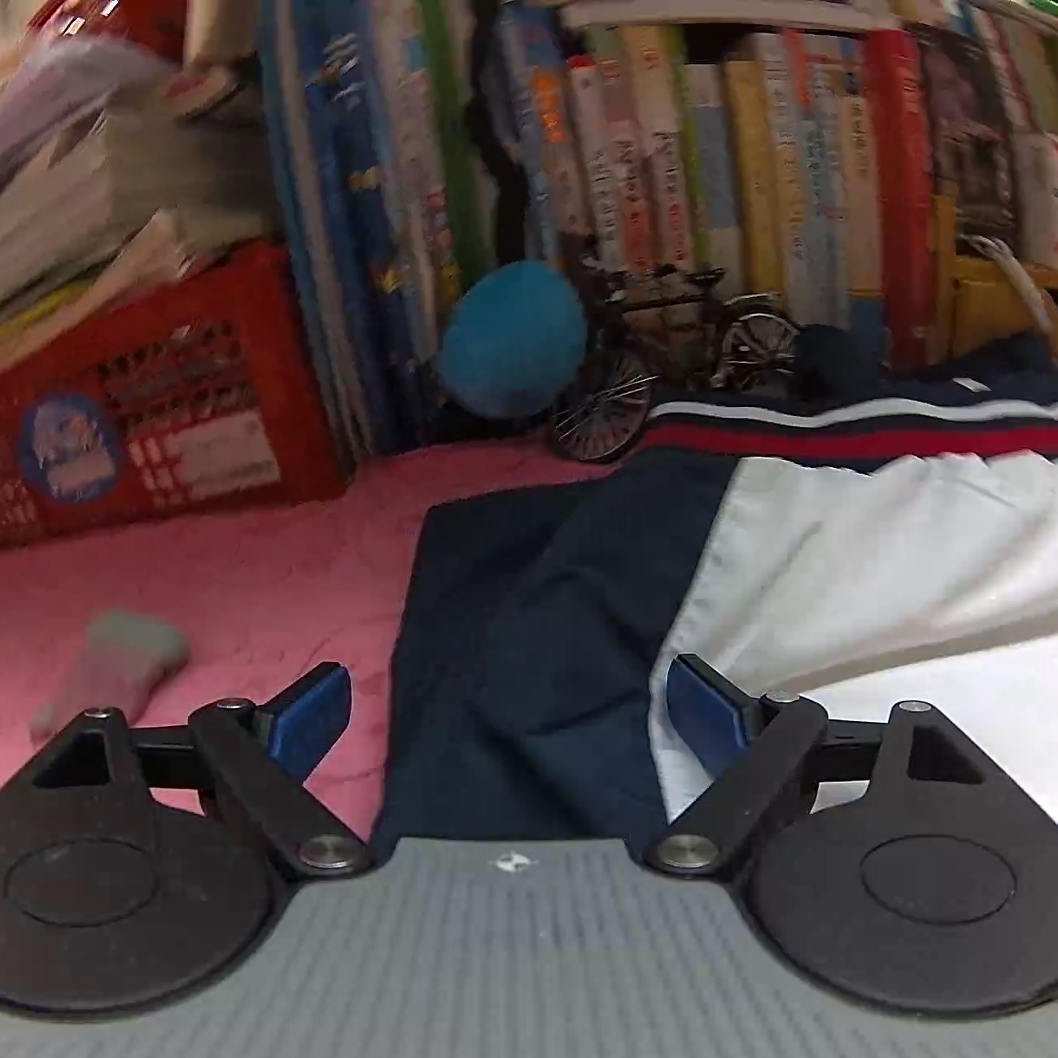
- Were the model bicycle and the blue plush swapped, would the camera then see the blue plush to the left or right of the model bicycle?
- Right.
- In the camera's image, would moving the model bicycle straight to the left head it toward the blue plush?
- Yes.
